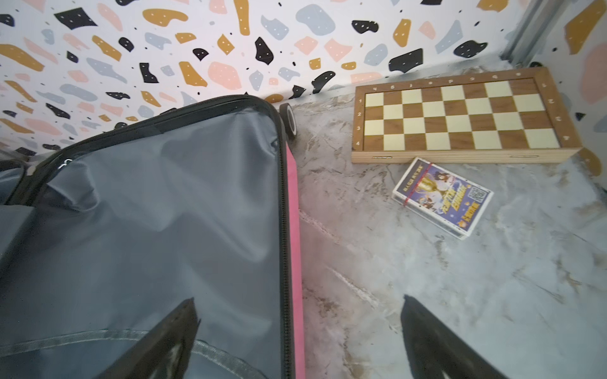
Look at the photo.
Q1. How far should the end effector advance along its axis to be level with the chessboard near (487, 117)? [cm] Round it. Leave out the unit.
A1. 21

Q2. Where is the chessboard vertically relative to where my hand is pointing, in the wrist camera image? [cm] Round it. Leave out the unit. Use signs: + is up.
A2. 4

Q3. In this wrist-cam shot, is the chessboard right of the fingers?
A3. Yep

